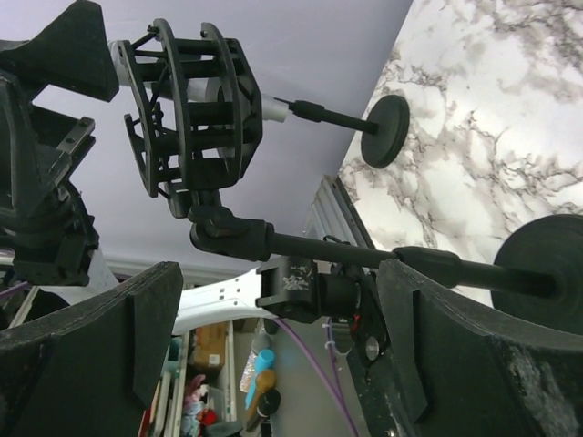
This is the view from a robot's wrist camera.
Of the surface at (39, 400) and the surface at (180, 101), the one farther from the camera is the surface at (180, 101).
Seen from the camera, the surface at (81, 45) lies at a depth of 25.2cm.
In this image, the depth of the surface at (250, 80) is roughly 17.9cm.
